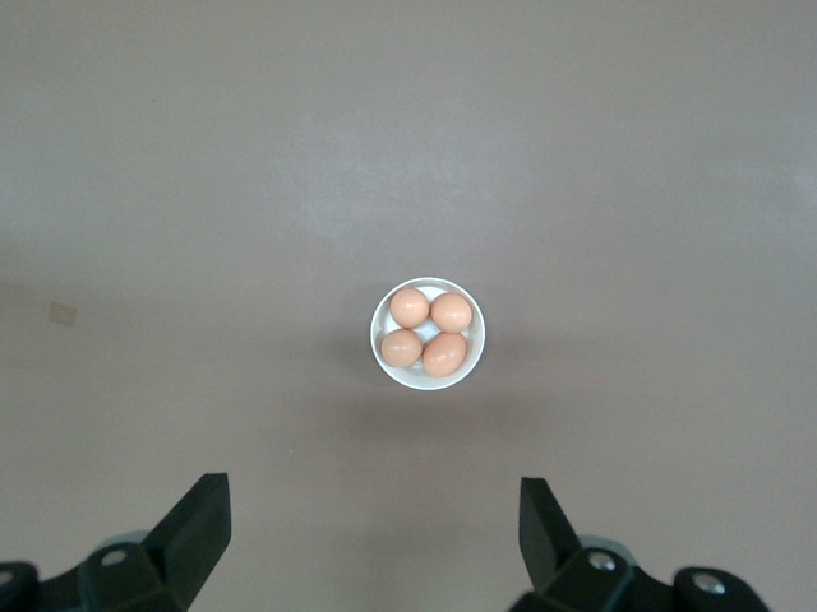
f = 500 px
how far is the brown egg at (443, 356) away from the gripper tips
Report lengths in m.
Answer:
About 0.346 meters
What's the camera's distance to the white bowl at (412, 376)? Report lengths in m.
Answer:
About 0.524 meters
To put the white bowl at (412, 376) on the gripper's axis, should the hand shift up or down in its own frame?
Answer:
Down
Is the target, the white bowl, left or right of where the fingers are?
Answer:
Right
